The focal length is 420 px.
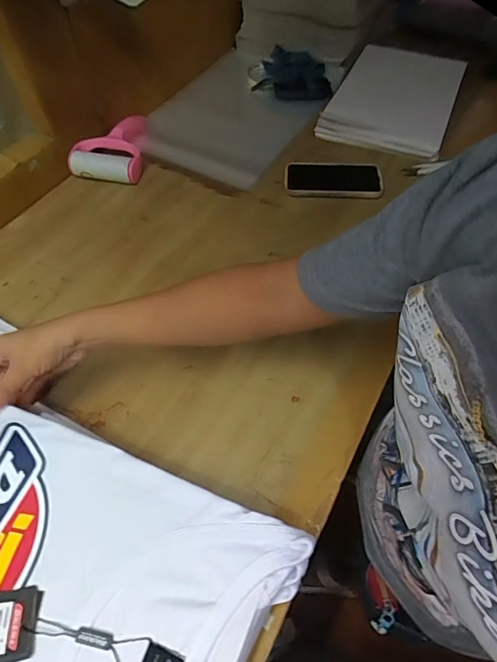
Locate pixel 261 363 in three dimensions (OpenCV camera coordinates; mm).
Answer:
(16, 40, 509)

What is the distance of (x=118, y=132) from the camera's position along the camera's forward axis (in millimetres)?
717

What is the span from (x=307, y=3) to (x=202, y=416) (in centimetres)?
86.5

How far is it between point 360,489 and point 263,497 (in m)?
0.14

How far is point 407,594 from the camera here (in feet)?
1.40

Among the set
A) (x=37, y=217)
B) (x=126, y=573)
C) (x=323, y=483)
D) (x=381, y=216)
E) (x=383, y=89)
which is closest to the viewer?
(x=381, y=216)

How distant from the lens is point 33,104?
2.159ft

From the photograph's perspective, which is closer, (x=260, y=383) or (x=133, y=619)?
(x=133, y=619)

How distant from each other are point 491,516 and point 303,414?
251 mm

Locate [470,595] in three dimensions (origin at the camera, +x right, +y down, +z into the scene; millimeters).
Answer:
(127, 152, 238)

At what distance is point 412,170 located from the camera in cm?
71.4

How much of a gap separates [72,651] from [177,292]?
0.997 feet

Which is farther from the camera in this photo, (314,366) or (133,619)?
(314,366)

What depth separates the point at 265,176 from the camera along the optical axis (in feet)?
2.36

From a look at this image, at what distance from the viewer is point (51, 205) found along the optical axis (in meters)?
0.65

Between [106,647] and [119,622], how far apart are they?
0.02 meters

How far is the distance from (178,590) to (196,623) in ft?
0.09

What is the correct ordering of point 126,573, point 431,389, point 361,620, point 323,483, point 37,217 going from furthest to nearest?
point 361,620
point 37,217
point 323,483
point 126,573
point 431,389

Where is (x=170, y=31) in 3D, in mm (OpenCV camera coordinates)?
(-172, -661, 918)

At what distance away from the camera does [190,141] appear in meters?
0.79

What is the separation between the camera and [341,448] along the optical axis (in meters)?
0.45

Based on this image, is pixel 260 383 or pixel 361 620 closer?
pixel 260 383

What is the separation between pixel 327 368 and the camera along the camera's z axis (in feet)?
1.63
